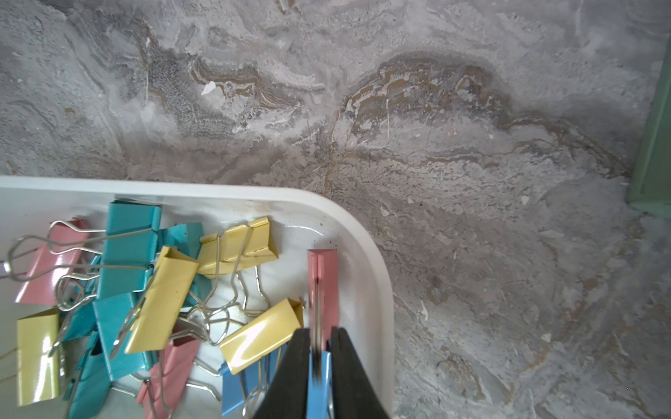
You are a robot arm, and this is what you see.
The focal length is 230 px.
### Please compute the straight-line distance between the yellow clip located at (266, 333) and the blue binder clip located at (87, 390). I need it in meters. A rough figure will do.
Approximately 0.13 meters

### The yellow clip located at (266, 333) width? I need it in meters. A rough figure will do.
Approximately 0.02 meters

